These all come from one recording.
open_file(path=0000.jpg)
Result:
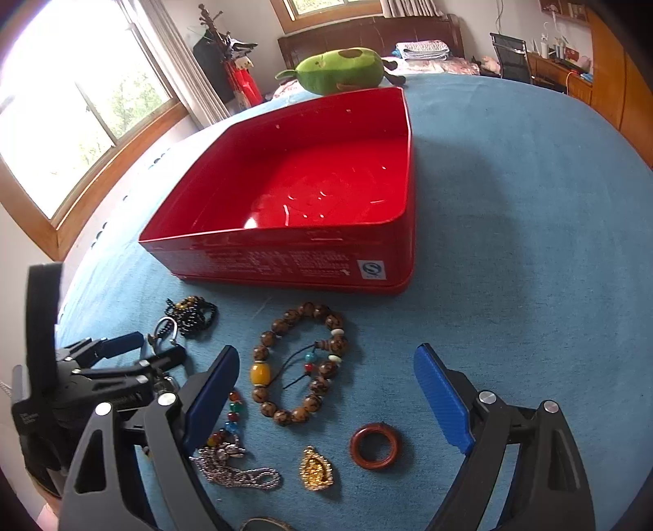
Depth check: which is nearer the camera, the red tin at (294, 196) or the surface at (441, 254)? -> the surface at (441, 254)
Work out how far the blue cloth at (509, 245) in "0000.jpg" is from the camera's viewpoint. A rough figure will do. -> 15 cm
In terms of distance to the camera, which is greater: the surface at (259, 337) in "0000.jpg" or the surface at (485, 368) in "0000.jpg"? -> the surface at (259, 337) in "0000.jpg"
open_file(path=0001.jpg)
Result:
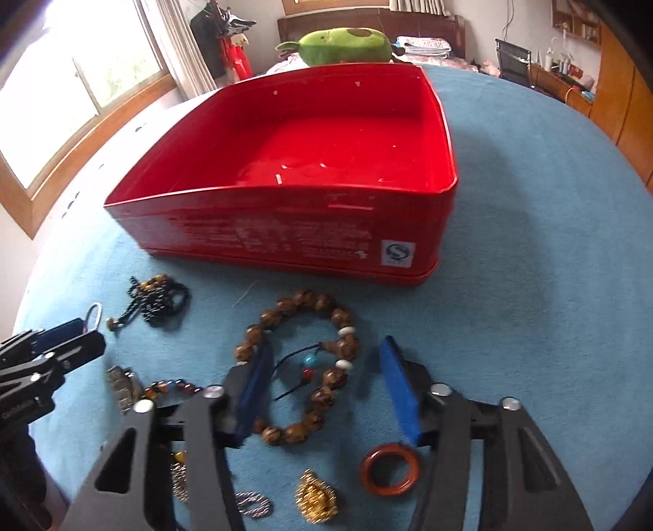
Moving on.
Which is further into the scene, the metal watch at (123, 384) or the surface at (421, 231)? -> the metal watch at (123, 384)
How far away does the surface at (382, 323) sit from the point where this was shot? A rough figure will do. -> 13 cm
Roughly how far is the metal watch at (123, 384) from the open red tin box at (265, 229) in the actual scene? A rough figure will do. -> 15 cm
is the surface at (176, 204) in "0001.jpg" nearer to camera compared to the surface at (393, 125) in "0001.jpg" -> yes
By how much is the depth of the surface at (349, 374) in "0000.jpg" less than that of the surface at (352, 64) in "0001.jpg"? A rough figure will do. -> 5 cm
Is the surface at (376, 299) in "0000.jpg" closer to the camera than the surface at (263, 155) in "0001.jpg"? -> yes
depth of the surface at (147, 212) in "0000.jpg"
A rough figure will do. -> 40 cm
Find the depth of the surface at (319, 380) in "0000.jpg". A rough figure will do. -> 14 cm
